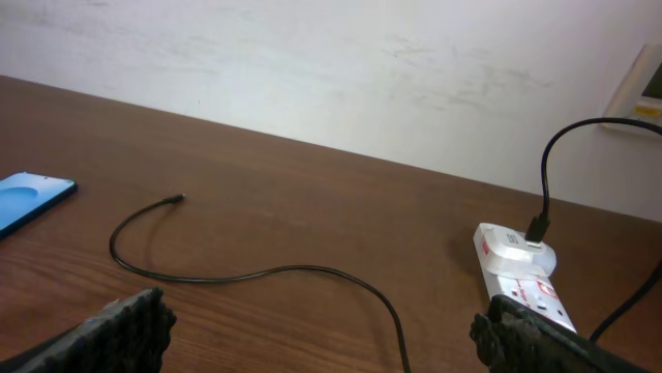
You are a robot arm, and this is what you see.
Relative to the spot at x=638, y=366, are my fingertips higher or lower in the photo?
higher

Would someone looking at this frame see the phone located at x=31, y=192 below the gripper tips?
no

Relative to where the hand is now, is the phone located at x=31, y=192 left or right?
left

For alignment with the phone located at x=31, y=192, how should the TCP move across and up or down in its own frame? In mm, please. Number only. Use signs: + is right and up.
[-332, -89]

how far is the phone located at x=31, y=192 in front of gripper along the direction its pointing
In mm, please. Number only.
259

